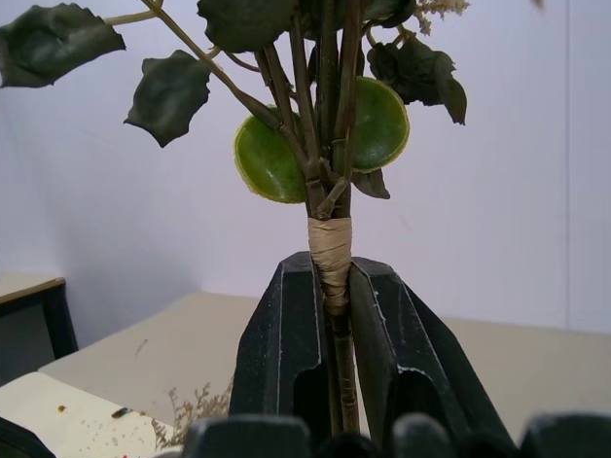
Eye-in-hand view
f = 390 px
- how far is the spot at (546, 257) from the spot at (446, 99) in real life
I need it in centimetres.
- 52.3 centimetres
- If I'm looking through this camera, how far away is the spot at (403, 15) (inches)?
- 3.9 inches
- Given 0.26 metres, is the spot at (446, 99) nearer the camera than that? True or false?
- true
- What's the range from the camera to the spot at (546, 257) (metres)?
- 0.540 metres
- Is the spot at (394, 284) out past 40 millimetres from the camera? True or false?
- true
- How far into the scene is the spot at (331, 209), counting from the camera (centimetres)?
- 9.1 centimetres
